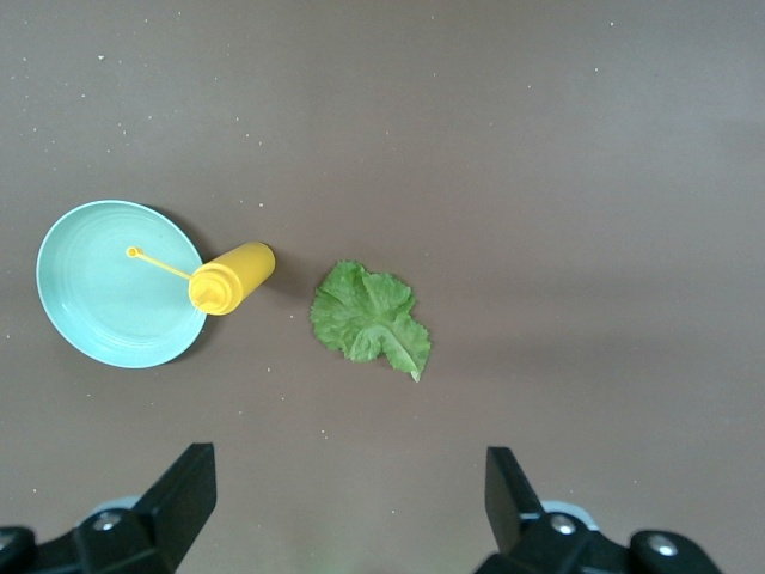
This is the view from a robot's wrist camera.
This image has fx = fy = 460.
[request] how much further does the gripper need to advance to be level with the yellow squeeze bottle @ [221, 284]
[A] 0.117 m
[B] 0.241 m
[C] 0.057 m
[reply] B
[request] Lateral shift needed to align the end effector with the yellow squeeze bottle @ [221, 284]?
[A] right 0.128 m
[B] left 0.128 m
[reply] B
[request] Are my fingertips within 0.2 m of the lettuce leaf @ [362, 319]?
[A] Yes
[B] No
[reply] B
[request] In the wrist camera, up or down from the end effector centerline, how far is the yellow squeeze bottle @ [221, 284]?
[A] down 0.037 m
[B] up 0.037 m
[reply] B
